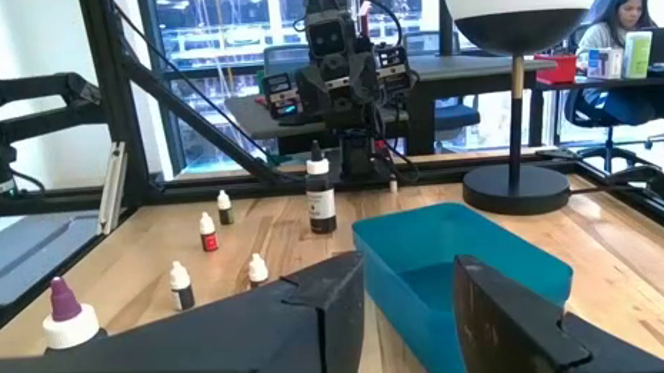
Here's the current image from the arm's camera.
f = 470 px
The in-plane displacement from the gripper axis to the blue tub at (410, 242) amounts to 3.0 cm right and 16.2 cm down.
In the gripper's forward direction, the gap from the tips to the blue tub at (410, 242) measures 34.0 cm.
